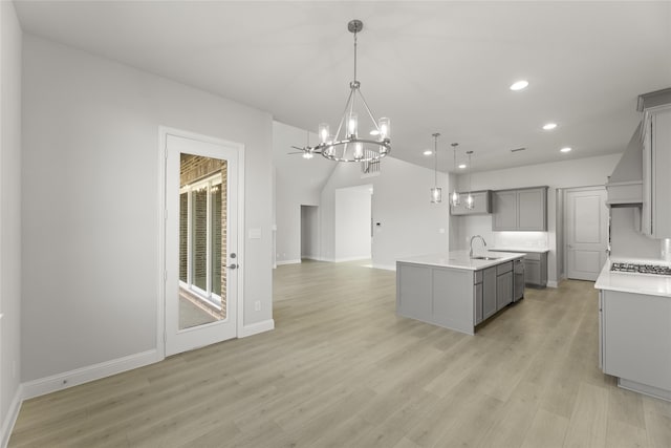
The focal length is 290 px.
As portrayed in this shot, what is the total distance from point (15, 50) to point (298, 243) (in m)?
9.09

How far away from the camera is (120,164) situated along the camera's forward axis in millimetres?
2764

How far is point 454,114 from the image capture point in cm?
391

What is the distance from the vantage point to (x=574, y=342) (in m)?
3.51

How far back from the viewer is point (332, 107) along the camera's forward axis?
365 cm

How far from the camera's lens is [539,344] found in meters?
3.46

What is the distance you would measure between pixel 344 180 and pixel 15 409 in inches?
379

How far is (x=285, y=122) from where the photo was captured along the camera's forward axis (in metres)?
4.23

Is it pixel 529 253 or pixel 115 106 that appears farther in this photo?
pixel 529 253

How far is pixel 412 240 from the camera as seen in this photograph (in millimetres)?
8680

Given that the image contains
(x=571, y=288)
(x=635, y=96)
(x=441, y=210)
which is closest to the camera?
(x=635, y=96)

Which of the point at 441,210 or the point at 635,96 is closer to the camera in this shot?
the point at 635,96

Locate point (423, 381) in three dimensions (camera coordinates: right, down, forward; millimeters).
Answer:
(786, 1413, 2641)

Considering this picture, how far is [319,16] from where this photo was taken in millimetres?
2092

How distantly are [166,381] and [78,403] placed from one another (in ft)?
1.95

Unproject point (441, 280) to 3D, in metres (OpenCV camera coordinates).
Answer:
(1.46, 0.78, 4.04)

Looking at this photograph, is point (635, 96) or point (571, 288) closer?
point (635, 96)

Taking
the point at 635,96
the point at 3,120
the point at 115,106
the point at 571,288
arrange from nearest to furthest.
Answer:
the point at 3,120
the point at 115,106
the point at 635,96
the point at 571,288

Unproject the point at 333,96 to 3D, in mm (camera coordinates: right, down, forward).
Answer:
(-18, -1456, 3346)

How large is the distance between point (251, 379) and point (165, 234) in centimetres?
167

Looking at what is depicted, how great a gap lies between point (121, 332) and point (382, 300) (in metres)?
3.97

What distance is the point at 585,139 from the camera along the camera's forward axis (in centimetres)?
494

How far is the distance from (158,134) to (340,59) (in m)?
1.96
